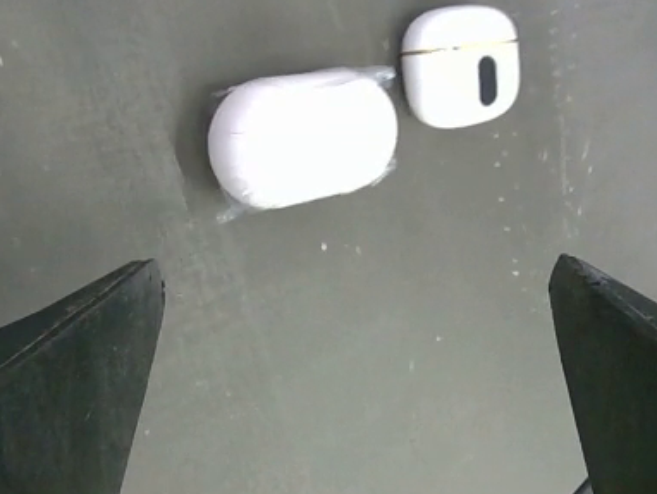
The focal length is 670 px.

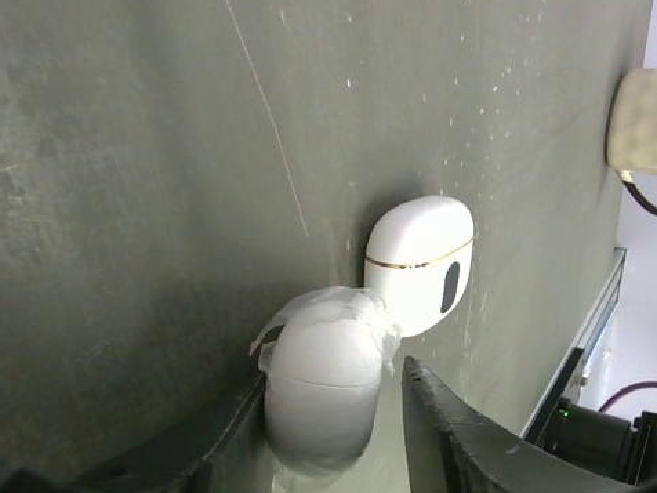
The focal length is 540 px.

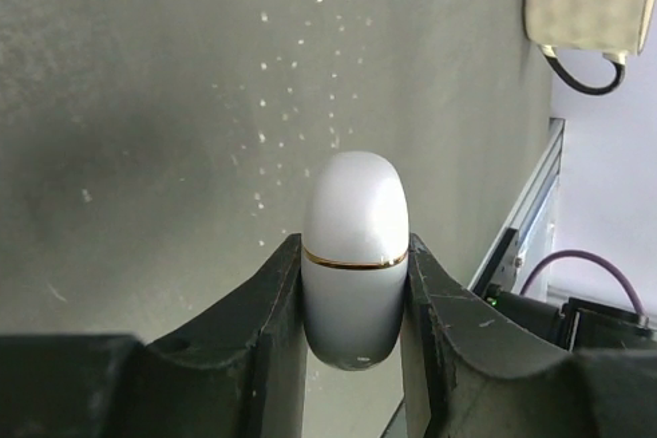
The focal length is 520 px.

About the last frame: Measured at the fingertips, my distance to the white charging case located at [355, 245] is 5 cm.
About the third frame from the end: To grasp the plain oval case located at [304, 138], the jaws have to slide left.
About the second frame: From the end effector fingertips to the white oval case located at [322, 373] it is 4 cm.
